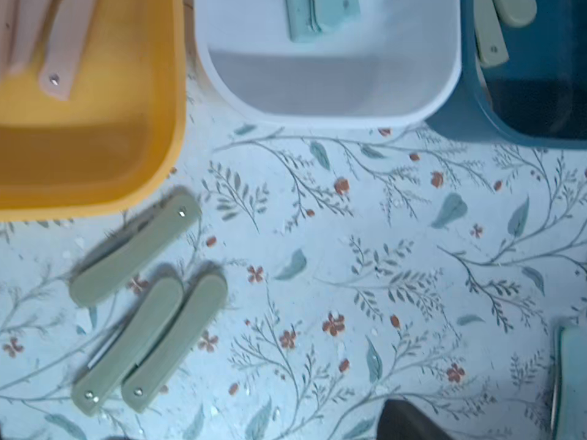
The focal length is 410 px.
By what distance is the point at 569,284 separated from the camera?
385 mm

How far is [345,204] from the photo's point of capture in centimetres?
31.5

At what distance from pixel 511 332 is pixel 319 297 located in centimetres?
15.9

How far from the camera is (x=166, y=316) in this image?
26.7 cm

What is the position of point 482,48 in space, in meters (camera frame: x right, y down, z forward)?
(0.136, -0.122, 0.343)

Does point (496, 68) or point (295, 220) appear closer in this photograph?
point (295, 220)

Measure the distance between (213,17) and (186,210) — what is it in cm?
12.6

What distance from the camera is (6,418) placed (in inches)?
9.43

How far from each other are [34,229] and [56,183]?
0.106 ft

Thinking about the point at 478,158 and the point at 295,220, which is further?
the point at 478,158

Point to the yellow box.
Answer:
(20, 194)

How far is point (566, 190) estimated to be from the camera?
0.380 metres

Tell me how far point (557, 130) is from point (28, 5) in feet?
1.322

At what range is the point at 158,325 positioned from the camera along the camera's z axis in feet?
0.870

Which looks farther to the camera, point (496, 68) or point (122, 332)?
point (496, 68)

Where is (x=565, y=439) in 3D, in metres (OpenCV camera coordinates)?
(0.200, 0.155, 0.384)

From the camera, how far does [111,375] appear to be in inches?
10.04

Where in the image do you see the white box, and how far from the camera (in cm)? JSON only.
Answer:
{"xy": [324, 101], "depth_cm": 30.2}

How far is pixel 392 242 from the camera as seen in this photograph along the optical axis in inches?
12.97
